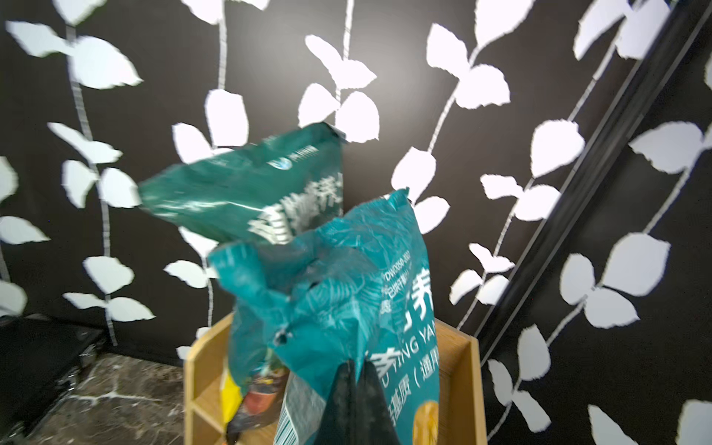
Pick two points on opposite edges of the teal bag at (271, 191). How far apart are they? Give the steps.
Actual span ≈ 17.5 cm
Edges: (170, 222), (341, 171)
Span in the image = √((341 - 170)² + (222 - 171)²) = 178 px
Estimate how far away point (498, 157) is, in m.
0.468
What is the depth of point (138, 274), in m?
0.570
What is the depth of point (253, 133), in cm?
45.3
